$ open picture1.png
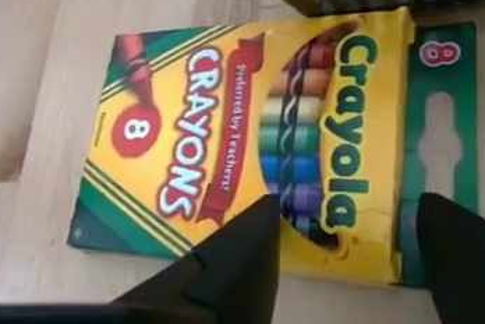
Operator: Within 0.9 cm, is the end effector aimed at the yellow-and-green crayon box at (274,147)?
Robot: no
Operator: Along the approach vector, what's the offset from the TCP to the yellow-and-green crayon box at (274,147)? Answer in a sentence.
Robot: Ignoring sideways offset, the yellow-and-green crayon box at (274,147) is ahead of the fingertips along the gripper's axis by 1.2 cm.
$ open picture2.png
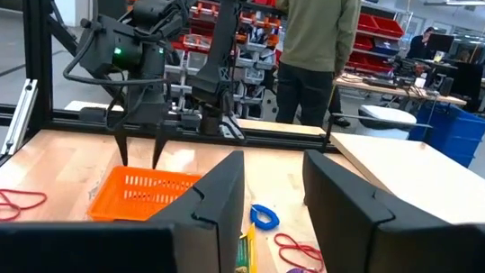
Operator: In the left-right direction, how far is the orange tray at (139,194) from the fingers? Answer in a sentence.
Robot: The lateral move that lines the hand up with the orange tray at (139,194) is 17.5 cm left.
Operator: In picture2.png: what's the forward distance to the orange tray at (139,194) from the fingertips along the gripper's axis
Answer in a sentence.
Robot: In the gripper's forward direction, the gap from the tips to the orange tray at (139,194) measures 27.9 cm.
